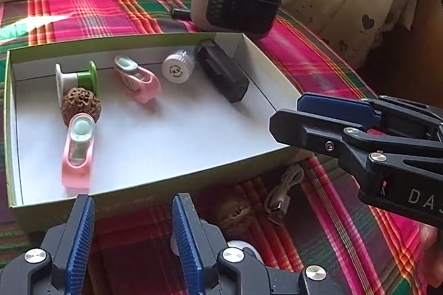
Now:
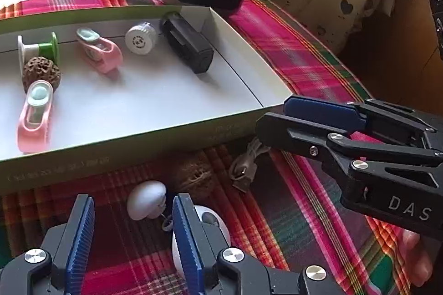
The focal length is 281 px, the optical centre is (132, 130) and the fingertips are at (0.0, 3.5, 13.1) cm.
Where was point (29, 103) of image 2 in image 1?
[72, 138]
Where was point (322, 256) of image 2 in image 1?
[346, 283]
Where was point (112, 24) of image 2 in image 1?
[148, 51]
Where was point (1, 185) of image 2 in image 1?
[45, 220]
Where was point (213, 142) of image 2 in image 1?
[250, 176]
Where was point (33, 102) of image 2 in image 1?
[76, 137]
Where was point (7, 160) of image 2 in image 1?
[55, 201]
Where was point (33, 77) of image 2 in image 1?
[74, 109]
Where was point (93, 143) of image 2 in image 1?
[139, 183]
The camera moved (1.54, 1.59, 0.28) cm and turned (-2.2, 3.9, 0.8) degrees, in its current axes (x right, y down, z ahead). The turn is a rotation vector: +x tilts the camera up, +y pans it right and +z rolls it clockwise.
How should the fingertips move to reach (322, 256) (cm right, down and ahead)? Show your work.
Same point in image 1: (346, 283)
Lens distortion: too large to triangulate
Depth by eye ≈ 15.4 cm
Right of the camera ≈ 13.8 cm
Down from the camera ≈ 9.1 cm
From the fingertips = (right, down, depth) - fingertips = (13.8, 9.1, 15.4) - (0.0, 3.5, 13.1) = (13.8, 5.6, 2.3) cm
If I closed now, would that point be between the fingertips? no
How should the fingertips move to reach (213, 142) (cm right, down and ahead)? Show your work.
Same point in image 1: (250, 176)
Lens distortion: too large to triangulate
Depth by eye ≈ 19.6 cm
Right of the camera ≈ 5.9 cm
Down from the camera ≈ 0.9 cm
From the fingertips = (right, down, depth) - fingertips = (5.9, 0.9, 19.6) - (0.0, 3.5, 13.1) = (5.9, -2.6, 6.5) cm
If I closed now, would that point be between the fingertips? no
